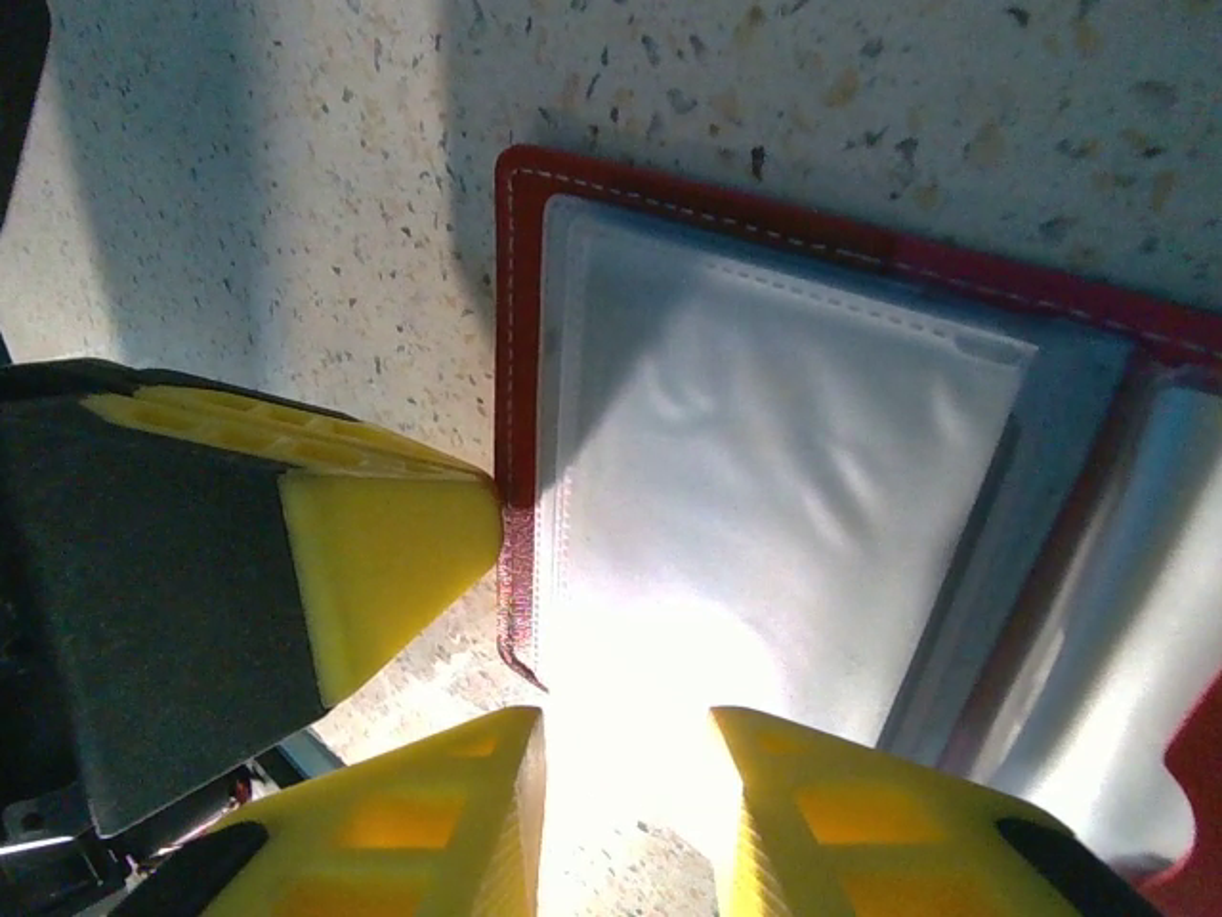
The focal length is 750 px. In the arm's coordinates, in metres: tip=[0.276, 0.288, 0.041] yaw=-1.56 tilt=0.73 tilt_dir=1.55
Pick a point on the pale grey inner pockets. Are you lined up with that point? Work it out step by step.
Pale grey inner pockets: pixel (764, 478)
Spot straight below the gripper: (714, 666)
Error right in the picture ≈ 0.006 m
Error up in the picture ≈ 0.032 m
Picture right, in the arm's axes = (cos(yaw), sin(yaw)) = (cos(-1.56), sin(-1.56)) = (0.011, -1.000)
Picture up, in the arm's axes = (-sin(yaw), cos(yaw)) = (1.000, 0.011)
Move = error right · picture right + error up · picture up = 0.006 · (0.011, -1.000) + 0.032 · (1.000, 0.011) = (0.032, -0.006) m
Target = tip + move = (0.276, 0.288) + (0.032, -0.006) = (0.308, 0.282) m
Length of the move = √(0.032² + (-0.006)²) = 0.033 m
Lined up (within 0.02 m)? 0.033 ≥ 0.02, so no
